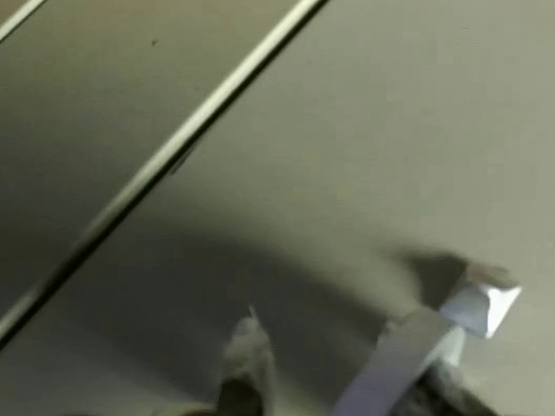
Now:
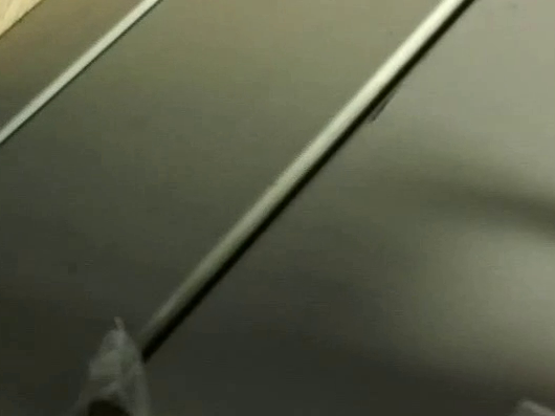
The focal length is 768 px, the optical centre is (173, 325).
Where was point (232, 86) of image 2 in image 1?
[56, 133]
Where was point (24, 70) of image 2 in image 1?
out of view
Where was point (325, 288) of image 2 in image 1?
[109, 335]
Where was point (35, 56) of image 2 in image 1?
out of view
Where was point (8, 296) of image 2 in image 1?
out of view
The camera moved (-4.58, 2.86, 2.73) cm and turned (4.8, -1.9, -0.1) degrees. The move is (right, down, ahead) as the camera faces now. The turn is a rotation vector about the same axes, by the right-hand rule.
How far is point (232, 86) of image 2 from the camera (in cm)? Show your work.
In image 1: (56, 133)
Lens distortion: small
With the camera's turn undone = (56, 133) rotated by (-4.8, 1.9, 0.1) degrees = (84, 201)
Parallax in x = 84 - 232 = -148 px
Pixels from centre = 84 - 173 = -89 px
Depth = (focal length * move right - pixels from centre * move ahead) / parallax = (768 * (-4.58) - (-89) * 2.73) / (-148) = (-3517.44 - (-242.97)) / (-148) = -3274.47 / (-148) = 22.1 cm
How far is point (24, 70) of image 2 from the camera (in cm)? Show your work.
In image 1: out of view, so can't triangulate
Depth by eye ≈ 24.7 cm
